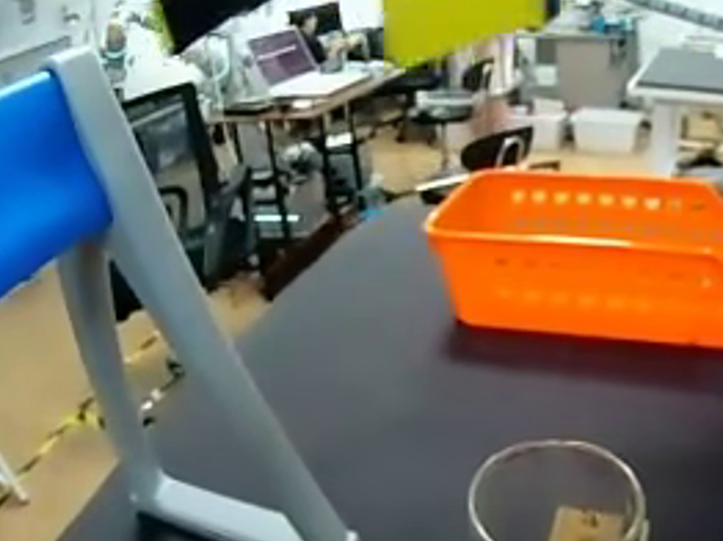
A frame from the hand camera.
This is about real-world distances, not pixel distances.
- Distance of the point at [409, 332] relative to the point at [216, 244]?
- A straight line from the point at [216, 244] to the point at [409, 332] would be 1.06 meters long.
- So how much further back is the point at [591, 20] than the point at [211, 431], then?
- Along the optical axis, the point at [591, 20] is offset behind the point at [211, 431] by 3.11 meters.
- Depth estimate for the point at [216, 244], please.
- From where the picture was taken, the point at [216, 244] is about 1.46 meters away.
